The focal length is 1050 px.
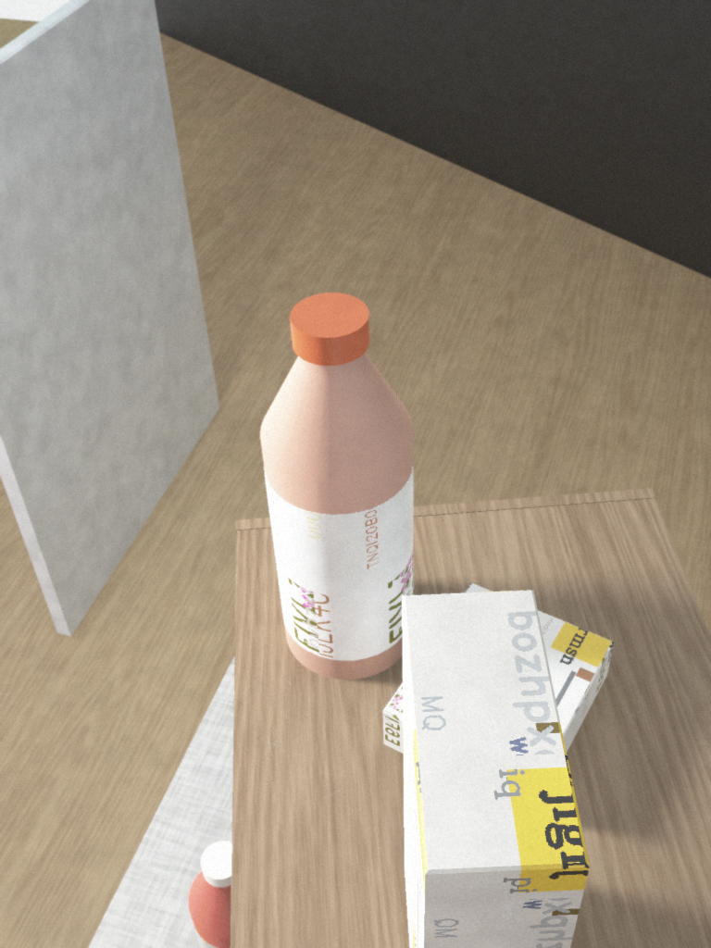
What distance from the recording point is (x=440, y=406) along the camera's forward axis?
2.923 meters

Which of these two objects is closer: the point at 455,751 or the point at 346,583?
the point at 455,751

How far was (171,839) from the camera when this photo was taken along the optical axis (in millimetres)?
1011

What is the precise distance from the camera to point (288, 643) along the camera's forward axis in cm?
52.1

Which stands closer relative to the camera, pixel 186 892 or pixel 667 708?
pixel 667 708

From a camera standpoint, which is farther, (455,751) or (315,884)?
(315,884)

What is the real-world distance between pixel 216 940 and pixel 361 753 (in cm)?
42.0

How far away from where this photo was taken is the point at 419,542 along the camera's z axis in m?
0.569

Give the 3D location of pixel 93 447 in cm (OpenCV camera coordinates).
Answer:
(-57.4, -5.8, 231.0)

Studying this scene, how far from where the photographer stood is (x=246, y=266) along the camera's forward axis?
11.476 feet

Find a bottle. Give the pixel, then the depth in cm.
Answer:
(340,494), 42.2 cm

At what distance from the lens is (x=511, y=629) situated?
0.999 feet

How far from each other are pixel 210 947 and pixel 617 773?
48.9 centimetres

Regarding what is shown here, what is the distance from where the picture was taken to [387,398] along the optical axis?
0.422 meters

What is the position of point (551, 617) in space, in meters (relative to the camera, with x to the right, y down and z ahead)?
(0.092, 0.068, 0.494)

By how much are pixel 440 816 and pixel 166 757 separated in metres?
1.979

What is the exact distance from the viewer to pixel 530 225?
3.624 meters

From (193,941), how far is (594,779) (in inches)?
23.90
